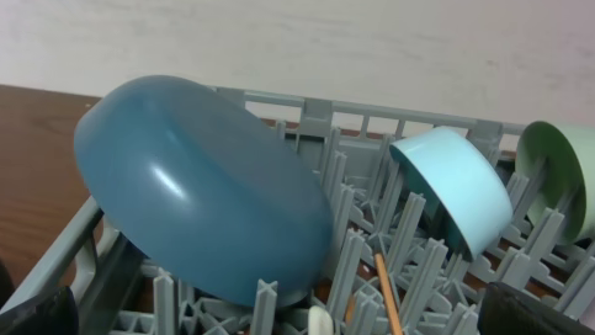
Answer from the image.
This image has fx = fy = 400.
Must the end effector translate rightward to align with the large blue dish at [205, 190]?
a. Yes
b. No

b

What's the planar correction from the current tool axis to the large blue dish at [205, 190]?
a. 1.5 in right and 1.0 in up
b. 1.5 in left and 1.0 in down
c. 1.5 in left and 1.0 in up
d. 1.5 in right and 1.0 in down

b

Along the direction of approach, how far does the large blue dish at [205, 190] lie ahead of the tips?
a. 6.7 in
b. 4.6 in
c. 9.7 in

b

